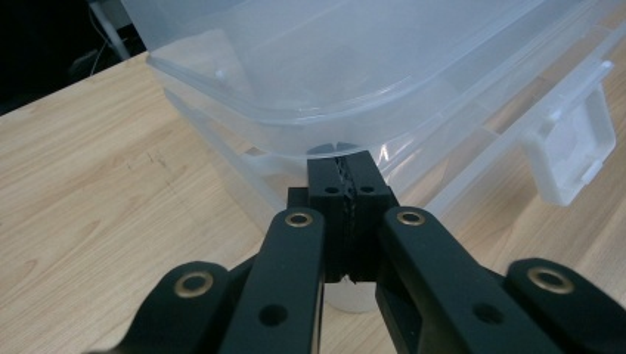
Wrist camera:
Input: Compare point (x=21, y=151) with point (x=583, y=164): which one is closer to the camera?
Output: Point (x=583, y=164).
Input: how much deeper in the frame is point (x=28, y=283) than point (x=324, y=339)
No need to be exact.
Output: 40 mm.
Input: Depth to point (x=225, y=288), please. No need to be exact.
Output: 60 mm.
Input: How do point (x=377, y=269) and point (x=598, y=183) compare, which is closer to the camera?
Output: Point (x=377, y=269).
